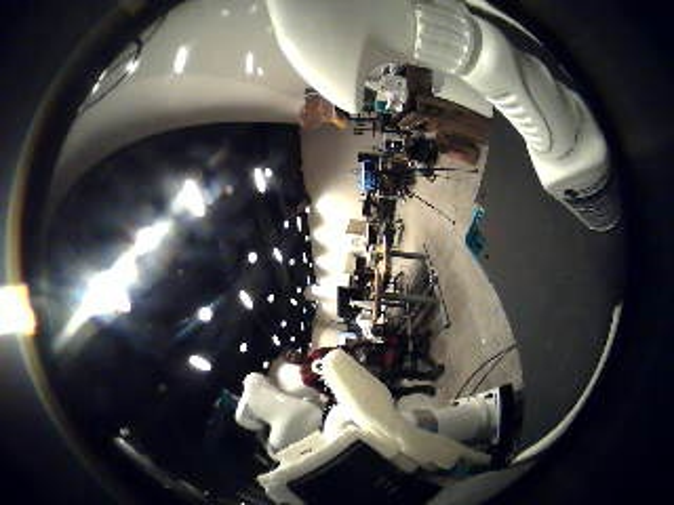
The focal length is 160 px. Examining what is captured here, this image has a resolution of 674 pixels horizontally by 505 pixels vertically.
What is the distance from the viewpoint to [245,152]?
3.257 meters

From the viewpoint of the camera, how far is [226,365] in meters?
3.091

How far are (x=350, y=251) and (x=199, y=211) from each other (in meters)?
5.415

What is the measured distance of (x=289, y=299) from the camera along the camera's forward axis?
19.689ft

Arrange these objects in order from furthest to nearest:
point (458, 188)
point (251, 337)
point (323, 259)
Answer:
point (323, 259)
point (251, 337)
point (458, 188)

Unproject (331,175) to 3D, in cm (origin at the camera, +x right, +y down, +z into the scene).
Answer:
(-15.2, -266.5, 549.7)

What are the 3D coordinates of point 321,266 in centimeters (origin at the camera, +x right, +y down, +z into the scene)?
(-69.4, 83.4, 746.9)

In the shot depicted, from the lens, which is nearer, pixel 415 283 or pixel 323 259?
pixel 415 283

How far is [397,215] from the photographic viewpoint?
4814 millimetres

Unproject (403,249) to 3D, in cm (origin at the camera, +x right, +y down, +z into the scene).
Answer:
(168.0, 1.9, 378.9)

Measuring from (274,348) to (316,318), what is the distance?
2750 mm

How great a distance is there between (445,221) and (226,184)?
4227 millimetres

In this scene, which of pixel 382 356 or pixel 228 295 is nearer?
pixel 382 356

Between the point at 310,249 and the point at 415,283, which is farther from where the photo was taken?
the point at 310,249

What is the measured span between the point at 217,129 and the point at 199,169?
1030 millimetres

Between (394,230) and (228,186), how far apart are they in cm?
444.9

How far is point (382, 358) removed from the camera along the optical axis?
1.759 metres

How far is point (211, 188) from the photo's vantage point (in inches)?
104.63

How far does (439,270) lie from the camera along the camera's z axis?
188.0 centimetres

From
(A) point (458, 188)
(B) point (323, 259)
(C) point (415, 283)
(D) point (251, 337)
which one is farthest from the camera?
(B) point (323, 259)

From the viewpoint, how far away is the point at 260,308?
447.9cm

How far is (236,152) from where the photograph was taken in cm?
303.1

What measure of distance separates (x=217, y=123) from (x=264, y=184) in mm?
1964
